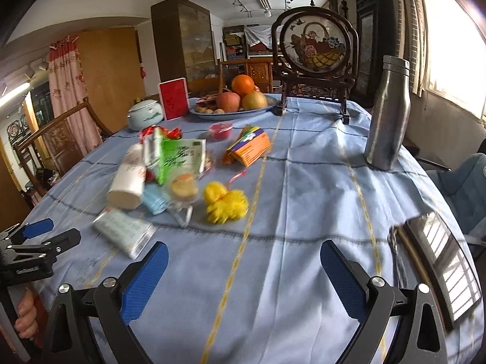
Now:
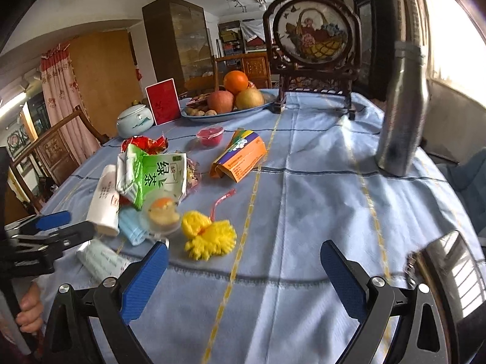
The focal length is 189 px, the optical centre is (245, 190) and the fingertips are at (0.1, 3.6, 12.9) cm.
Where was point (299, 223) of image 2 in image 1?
[299, 198]
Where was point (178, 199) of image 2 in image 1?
[196, 177]
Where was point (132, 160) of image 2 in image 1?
[158, 141]
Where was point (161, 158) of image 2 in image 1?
[181, 143]
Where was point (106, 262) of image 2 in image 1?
[129, 226]
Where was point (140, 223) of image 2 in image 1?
[162, 195]
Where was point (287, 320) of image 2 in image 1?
[292, 270]
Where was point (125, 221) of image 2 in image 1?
[147, 194]
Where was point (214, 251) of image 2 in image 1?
[230, 214]
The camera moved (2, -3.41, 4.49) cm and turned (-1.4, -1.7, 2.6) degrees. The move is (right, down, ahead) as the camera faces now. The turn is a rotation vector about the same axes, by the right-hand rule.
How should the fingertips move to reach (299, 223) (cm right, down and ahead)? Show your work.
In image 1: (299, 198)
Lens distortion: small
With the camera's turn undone = (299, 198) rotated by (1.4, 1.7, -2.6) degrees = (305, 191)
Shift in y = 191 - 223 = -32 px
Pixels from centre = 191 - 190 = 1 px
Depth = (focal length * move down - pixels from centre * move ahead) / shift = (189 * (-3.41) - 1 * 4.49) / (-32) = (-644.49 - 4.49) / (-32) = -648.98 / (-32) = 20.3 cm
Right of the camera: about 6.0 cm
Down from the camera: about 3.7 cm
From the fingertips = (right, down, depth) - fingertips = (6.0, 3.7, 20.3) - (0.1, 3.6, 12.9) = (5.9, 0.1, 7.4) cm
Would the fingertips close on that exact spot? no
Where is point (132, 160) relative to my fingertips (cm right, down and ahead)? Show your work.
In image 1: (158, 141)
Lens distortion: too large to triangulate
Estimated depth: about 19.9 cm
Right of the camera: about -13.9 cm
Down from the camera: about -3.6 cm
From the fingertips = (right, down, depth) - fingertips = (-13.9, -3.6, 19.9) - (0.1, 3.6, 12.9) = (-14.0, -7.2, 7.0) cm
Would the fingertips close on that exact spot? no
